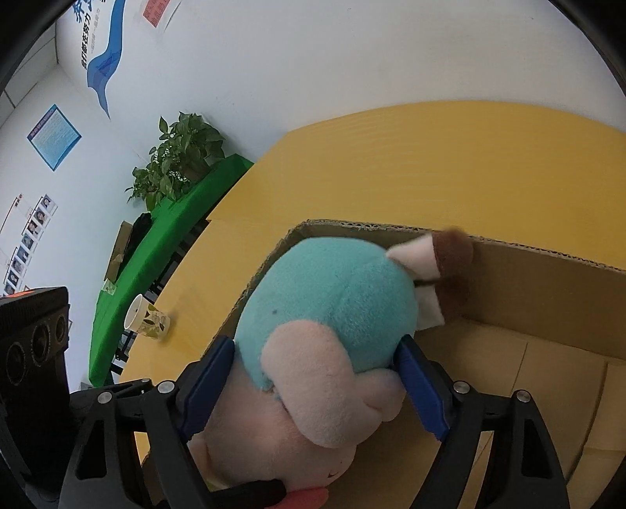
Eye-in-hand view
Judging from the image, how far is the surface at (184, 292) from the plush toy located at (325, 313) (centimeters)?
36.9 cm

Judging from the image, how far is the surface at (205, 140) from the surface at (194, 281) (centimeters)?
72.1 cm

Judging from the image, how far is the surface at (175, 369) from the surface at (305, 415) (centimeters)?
28.8 cm

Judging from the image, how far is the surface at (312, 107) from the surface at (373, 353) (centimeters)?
65.5 cm

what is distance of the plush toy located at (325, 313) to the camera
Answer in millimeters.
88 mm

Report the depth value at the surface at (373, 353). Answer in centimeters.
9.0 cm

